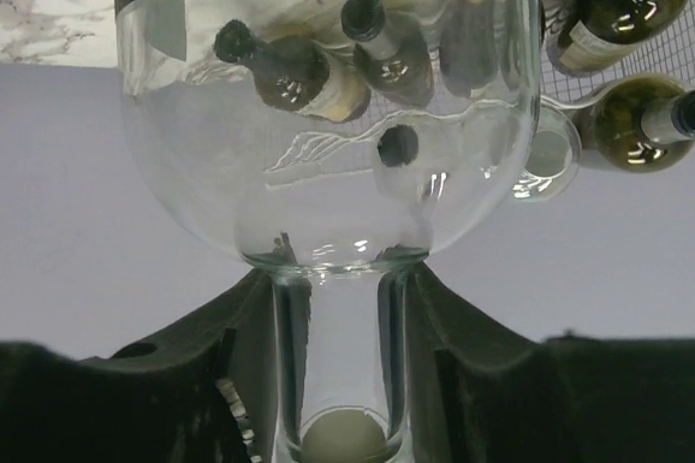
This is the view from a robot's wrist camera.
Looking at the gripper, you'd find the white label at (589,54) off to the right in this shot.
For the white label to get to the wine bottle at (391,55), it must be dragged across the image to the left.
